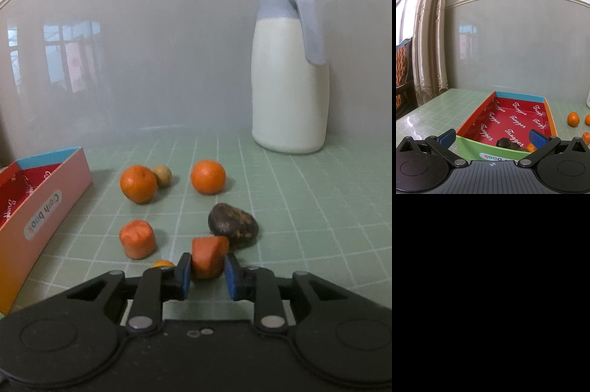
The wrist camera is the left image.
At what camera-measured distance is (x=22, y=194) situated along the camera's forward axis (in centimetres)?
30.9

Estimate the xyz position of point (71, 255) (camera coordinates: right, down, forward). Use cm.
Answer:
(-12.3, 5.6, 19.1)

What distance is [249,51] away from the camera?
0.345 meters

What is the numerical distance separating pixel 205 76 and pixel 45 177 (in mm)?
338

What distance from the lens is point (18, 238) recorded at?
0.532ft

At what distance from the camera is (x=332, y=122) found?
0.387 metres

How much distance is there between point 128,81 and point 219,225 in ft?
1.245

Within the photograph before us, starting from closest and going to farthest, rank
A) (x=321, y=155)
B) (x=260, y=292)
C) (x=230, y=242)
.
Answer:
(x=260, y=292) < (x=230, y=242) < (x=321, y=155)

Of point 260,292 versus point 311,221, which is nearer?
point 260,292

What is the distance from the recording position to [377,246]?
0.152 m

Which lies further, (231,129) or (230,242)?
(231,129)

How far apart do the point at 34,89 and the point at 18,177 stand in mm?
283

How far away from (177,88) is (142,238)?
335mm

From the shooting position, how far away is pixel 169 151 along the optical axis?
365 mm

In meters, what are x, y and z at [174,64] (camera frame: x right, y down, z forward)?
(-0.044, -0.253, 0.377)

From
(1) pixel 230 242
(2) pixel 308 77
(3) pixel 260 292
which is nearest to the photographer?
(3) pixel 260 292

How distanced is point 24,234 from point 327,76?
16.85 inches

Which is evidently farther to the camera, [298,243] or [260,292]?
[298,243]

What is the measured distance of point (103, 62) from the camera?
38.2 cm

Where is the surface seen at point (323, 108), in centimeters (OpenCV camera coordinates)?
(18.6, -13.2, 27.7)

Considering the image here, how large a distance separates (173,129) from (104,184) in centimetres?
20.8

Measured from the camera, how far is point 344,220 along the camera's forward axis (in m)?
0.188

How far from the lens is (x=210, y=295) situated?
0.145 meters
